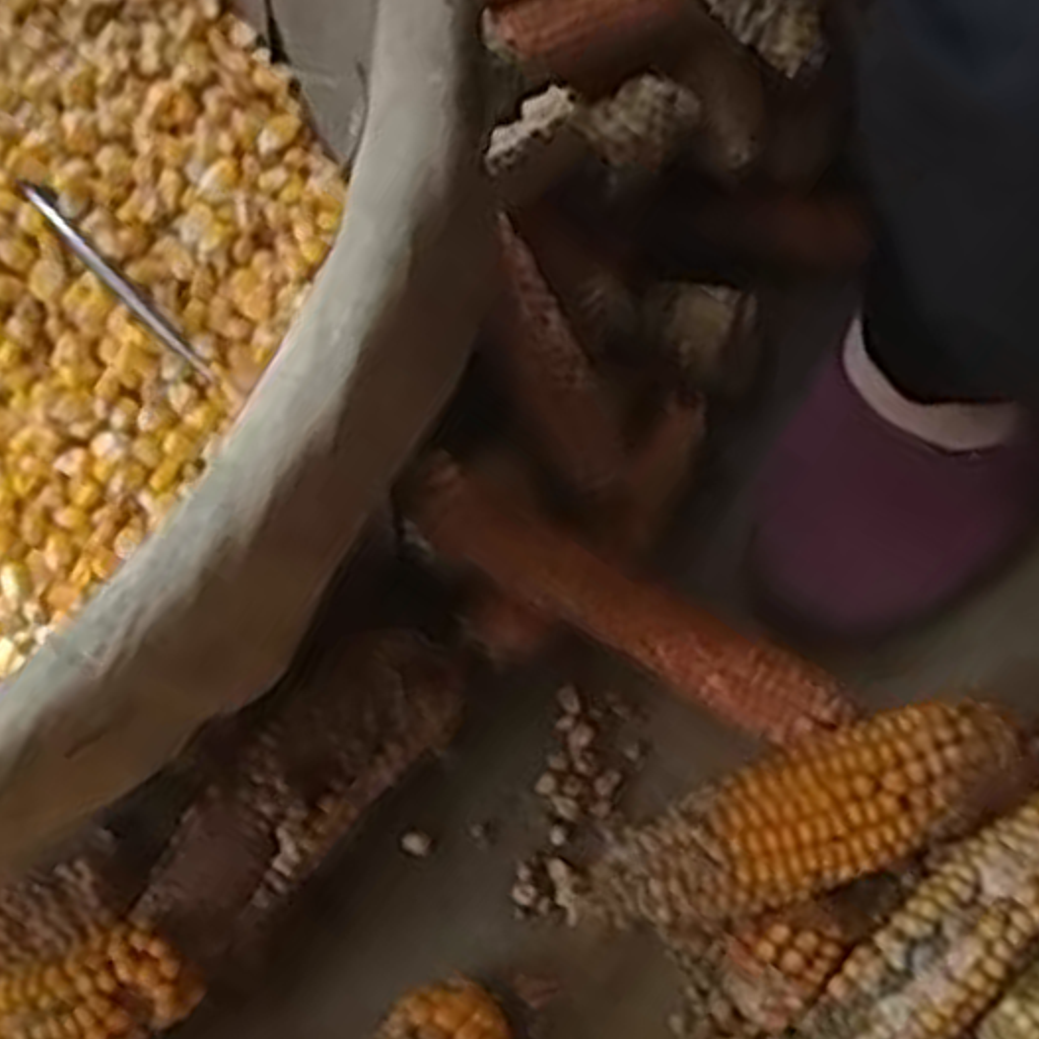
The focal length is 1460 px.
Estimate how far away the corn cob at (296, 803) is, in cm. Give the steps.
Endpoints: (433, 640), (162, 940)
True span ≈ 14.2 cm
Span in pixels = √((433 - 162)² + (940 - 640)²) = 404 px
Depth = focal length · true span / span in pixels = 1460 · 14.2 / 404 = 51.3 cm
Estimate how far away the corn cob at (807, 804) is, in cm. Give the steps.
Endpoints: (579, 911), (1029, 739)
True span ≈ 17.0 cm
Span in pixels = √((1029 - 579)² + (911 - 739)²) = 482 px
Depth = focal length · true span / span in pixels = 1460 · 17.0 / 482 = 51.5 cm
